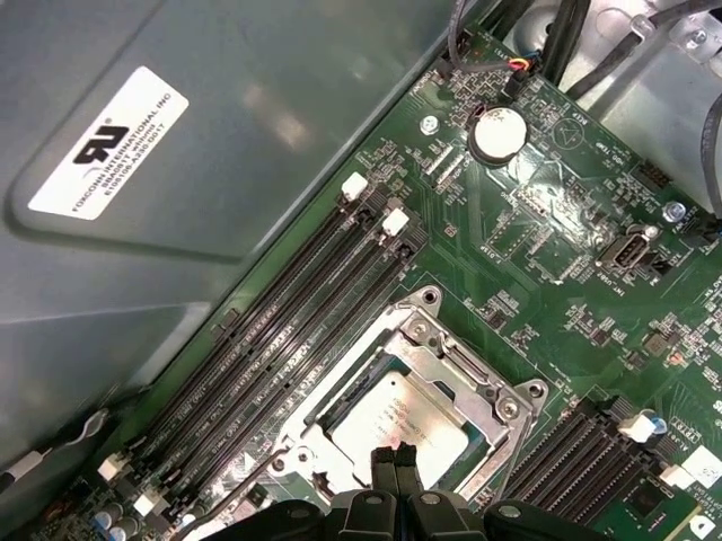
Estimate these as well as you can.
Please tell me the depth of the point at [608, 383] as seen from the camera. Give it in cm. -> 17.4 cm
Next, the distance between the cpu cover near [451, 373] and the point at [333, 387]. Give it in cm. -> 4.8 cm
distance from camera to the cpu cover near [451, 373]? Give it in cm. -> 17.3 cm
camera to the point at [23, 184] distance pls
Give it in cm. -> 6.8 cm
